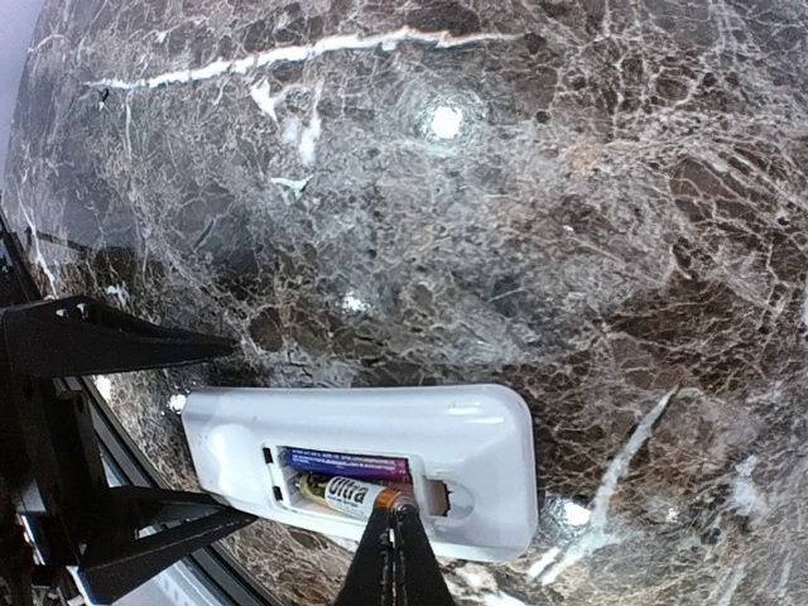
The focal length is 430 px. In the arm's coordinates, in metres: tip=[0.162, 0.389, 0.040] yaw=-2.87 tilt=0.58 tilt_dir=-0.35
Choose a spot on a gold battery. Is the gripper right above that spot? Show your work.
Gold battery: pixel (341, 494)
Going straight down, the gripper lands at: (413, 502)
Error right in the picture ≈ -0.021 m
Error up in the picture ≈ -0.004 m
Picture right, in the arm's axes = (cos(yaw), sin(yaw)) = (cos(-2.87), sin(-2.87)) = (-0.963, -0.268)
Picture up, in the arm's axes = (-sin(yaw), cos(yaw)) = (0.268, -0.963)
Move = error right × picture right + error up × picture up = -0.021 × (-0.963, -0.268) + (-0.004) × (0.268, -0.963) = (0.019, 0.009) m
Goal = tip + move = (0.162, 0.389) + (0.019, 0.009) = (0.181, 0.398) m
Distance to move = √(0.019² + 0.009²) = 0.021 m
Lined up (within 0.02 m)? 0.021 ≥ 0.02, so no
